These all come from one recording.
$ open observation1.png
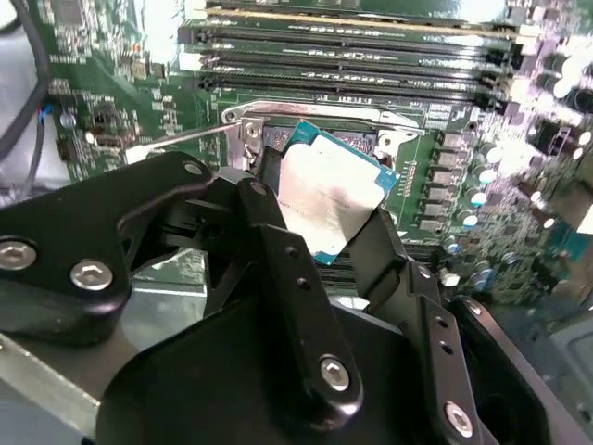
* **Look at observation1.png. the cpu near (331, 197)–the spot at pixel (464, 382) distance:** 8.5 cm
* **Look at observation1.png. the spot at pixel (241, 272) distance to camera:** 9.1 cm
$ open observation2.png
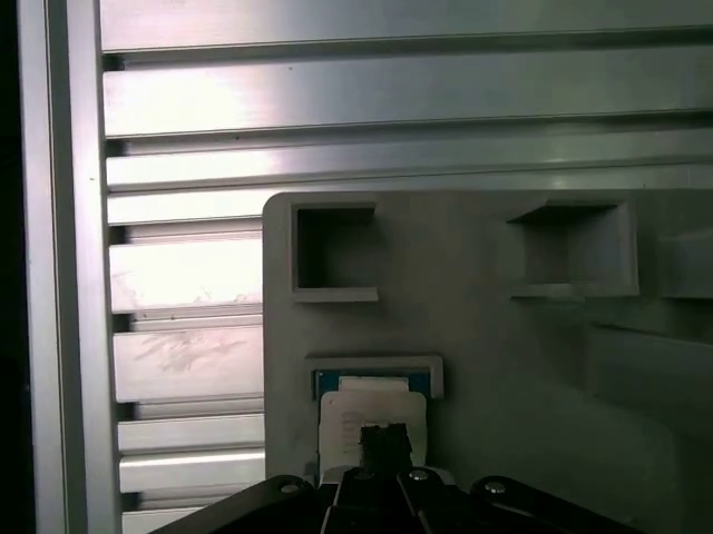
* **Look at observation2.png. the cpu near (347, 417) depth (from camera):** 17.4 cm
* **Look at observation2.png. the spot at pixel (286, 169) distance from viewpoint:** 20.1 cm
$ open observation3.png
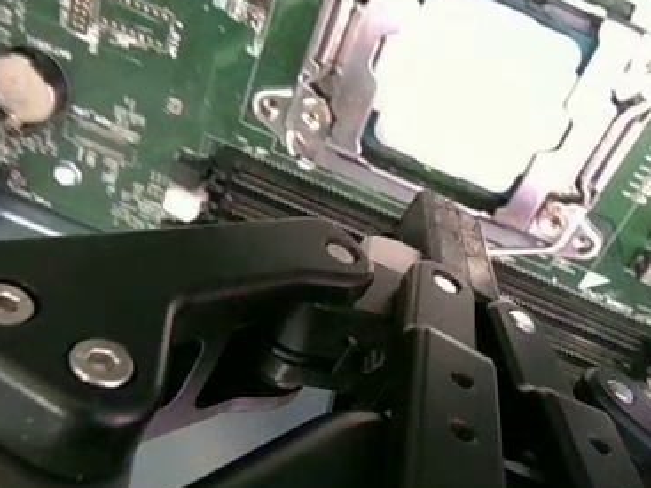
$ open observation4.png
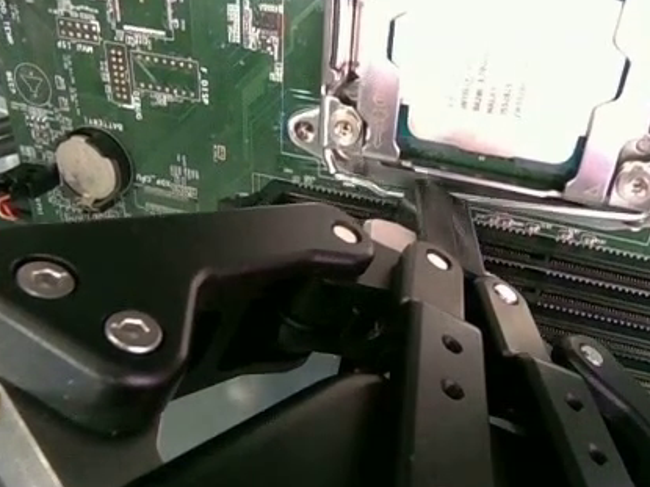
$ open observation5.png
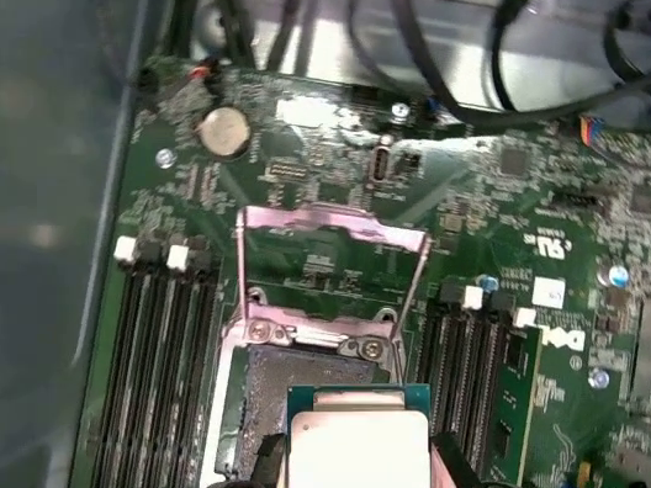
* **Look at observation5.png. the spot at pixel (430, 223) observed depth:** 20.7 cm
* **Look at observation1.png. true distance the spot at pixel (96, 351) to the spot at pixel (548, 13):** 21.1 cm
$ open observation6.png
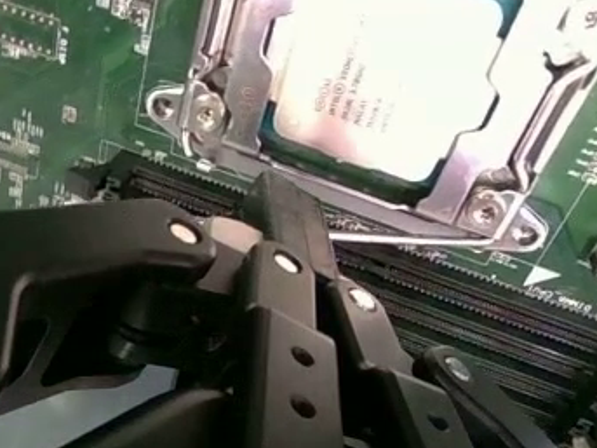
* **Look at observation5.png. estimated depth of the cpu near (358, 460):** 14.8 cm
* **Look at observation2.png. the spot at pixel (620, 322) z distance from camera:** 19.6 cm
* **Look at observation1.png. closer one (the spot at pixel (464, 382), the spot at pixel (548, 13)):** the spot at pixel (464, 382)
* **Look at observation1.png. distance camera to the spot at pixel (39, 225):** 6.5 cm
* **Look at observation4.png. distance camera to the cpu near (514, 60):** 12.9 cm
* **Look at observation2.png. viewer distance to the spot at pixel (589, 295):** 15.6 cm
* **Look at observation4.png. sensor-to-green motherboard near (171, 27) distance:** 16.3 cm
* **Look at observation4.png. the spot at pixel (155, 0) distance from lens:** 16.1 cm
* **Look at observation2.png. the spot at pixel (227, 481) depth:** 19.6 cm
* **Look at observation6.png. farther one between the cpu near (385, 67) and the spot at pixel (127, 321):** the cpu near (385, 67)
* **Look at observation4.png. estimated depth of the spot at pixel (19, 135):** 20.0 cm
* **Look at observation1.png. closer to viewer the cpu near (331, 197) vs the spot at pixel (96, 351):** the spot at pixel (96, 351)
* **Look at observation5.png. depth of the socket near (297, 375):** 19.9 cm
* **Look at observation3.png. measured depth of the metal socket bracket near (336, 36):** 17.4 cm
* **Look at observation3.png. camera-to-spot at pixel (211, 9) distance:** 18.4 cm
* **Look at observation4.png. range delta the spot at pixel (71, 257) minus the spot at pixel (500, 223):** -7.4 cm
